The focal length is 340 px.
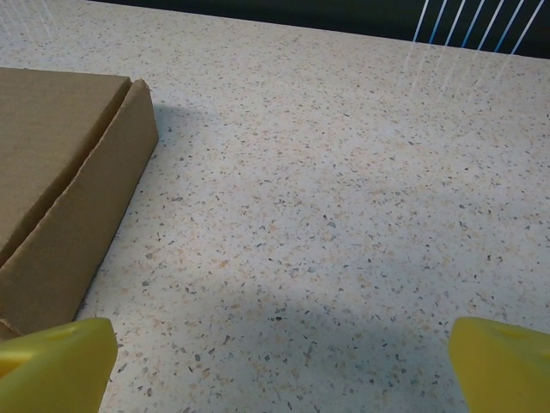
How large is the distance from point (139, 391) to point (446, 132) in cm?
27.6

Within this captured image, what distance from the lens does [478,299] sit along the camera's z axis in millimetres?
181

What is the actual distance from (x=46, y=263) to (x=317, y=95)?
9.62 inches

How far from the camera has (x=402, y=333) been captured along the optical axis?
0.169 metres

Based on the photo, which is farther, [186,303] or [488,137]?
[488,137]

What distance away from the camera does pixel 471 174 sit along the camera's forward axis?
24.3 cm

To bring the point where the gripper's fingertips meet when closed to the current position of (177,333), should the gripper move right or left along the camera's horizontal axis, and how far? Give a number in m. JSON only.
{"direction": "left", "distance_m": 0.050}

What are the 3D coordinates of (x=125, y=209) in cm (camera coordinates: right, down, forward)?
(-9.6, 0.0, 21.2)

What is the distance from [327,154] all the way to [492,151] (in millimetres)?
130

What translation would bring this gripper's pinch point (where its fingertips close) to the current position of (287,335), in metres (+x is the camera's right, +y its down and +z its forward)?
(0.004, 0.028, 0.074)

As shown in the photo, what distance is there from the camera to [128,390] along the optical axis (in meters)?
0.149

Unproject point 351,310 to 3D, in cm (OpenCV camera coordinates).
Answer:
(4.0, 5.2, 17.6)

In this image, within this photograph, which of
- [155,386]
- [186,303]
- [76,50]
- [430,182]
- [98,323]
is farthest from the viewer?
[76,50]

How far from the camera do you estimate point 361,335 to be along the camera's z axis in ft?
0.550

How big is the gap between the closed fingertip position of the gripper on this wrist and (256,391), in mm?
75

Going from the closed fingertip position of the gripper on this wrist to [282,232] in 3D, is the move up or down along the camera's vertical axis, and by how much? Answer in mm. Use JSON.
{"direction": "up", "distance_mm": 21}

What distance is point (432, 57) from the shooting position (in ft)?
1.160

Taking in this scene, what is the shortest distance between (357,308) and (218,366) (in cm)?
7.5

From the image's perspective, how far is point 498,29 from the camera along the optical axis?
36.9cm

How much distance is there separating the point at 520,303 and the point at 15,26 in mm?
533

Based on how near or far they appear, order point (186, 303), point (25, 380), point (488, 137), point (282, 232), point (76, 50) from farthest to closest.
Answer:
1. point (76, 50)
2. point (488, 137)
3. point (282, 232)
4. point (186, 303)
5. point (25, 380)

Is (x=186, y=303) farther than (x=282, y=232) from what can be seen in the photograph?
No

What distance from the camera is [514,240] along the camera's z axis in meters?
0.207

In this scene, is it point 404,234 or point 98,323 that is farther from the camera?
point 404,234

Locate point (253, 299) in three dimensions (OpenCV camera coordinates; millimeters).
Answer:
(-12, 48, 178)

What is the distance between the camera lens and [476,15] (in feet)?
1.193

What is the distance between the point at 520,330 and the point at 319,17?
1.370 feet
